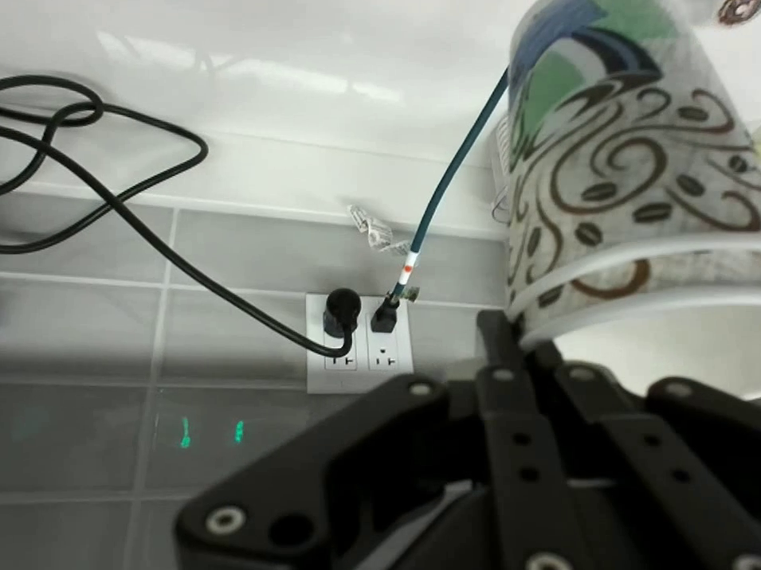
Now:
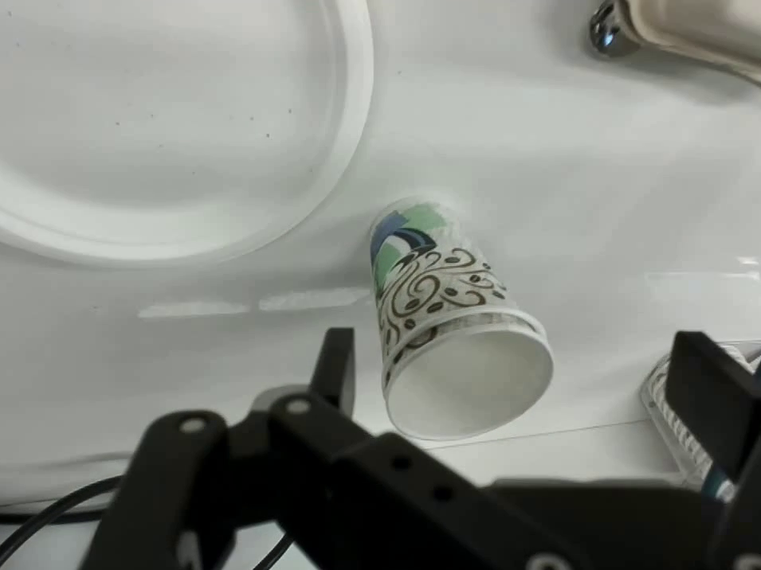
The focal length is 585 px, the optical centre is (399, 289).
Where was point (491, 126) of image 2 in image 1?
out of view
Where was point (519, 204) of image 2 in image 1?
out of view
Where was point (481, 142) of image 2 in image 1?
out of view
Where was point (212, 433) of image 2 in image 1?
on the gripper
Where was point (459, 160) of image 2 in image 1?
out of view
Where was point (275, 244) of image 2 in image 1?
out of view
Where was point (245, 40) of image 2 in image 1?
out of view
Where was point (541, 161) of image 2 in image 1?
out of view
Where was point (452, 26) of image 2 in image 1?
out of view
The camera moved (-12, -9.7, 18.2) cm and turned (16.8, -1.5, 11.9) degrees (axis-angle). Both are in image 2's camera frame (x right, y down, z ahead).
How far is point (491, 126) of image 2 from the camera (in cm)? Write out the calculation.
Match in image 1: out of view, so can't triangulate
Depth by eye ~ 33.0 cm
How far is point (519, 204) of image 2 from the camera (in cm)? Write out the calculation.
Match in image 1: out of view, so can't triangulate
Depth by eye ~ 37.6 cm
